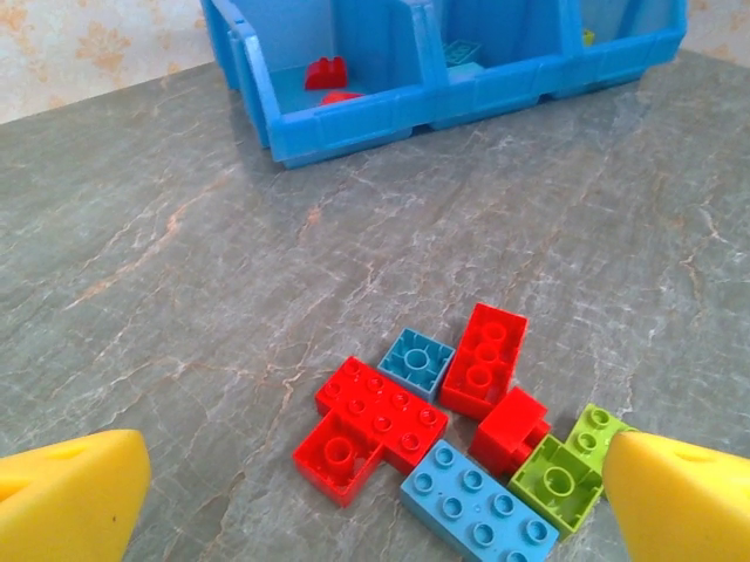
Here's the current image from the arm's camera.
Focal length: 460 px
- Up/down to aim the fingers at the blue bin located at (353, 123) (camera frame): up
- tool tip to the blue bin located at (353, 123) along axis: 34 cm
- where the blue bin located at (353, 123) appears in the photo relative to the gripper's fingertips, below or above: above
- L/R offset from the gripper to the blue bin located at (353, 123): 2 cm to the left
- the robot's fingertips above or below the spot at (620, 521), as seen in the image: above
